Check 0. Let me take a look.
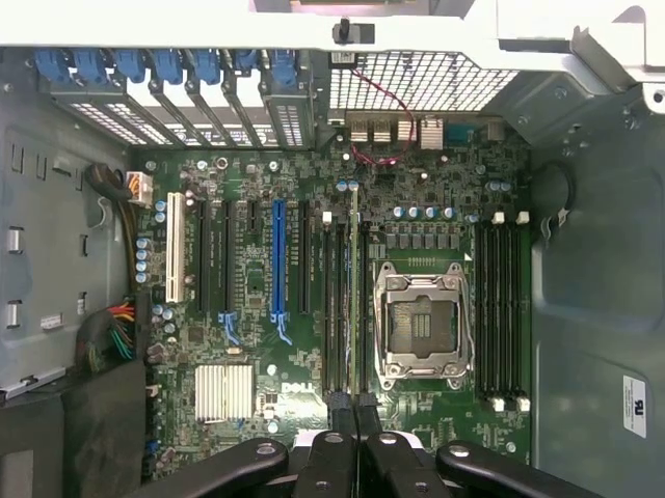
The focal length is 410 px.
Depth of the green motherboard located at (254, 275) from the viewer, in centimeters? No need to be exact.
33 centimetres.
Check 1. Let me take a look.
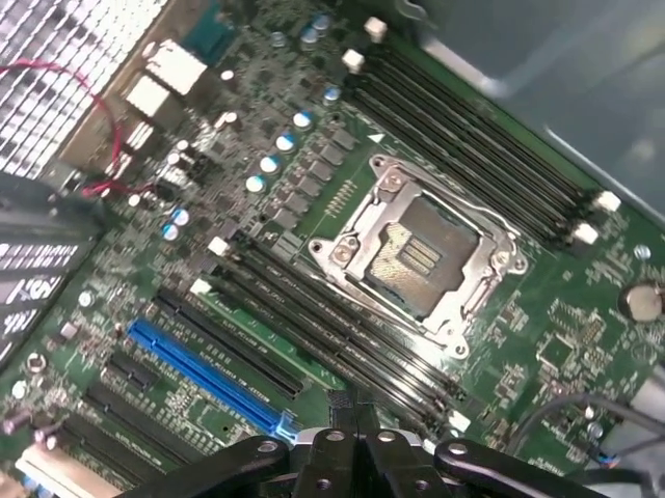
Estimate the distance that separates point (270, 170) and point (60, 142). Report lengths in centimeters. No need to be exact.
9 centimetres.
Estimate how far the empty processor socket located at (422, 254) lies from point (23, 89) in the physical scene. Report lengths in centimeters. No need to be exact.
19 centimetres.
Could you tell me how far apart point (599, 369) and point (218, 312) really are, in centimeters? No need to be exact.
21 centimetres.
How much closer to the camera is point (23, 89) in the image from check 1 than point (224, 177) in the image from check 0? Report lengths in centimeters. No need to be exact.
19 centimetres.
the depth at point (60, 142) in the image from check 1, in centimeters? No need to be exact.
18 centimetres.
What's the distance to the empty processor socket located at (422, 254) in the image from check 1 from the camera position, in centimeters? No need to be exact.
22 centimetres.
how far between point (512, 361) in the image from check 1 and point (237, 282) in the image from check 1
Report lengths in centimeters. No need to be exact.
15 centimetres.
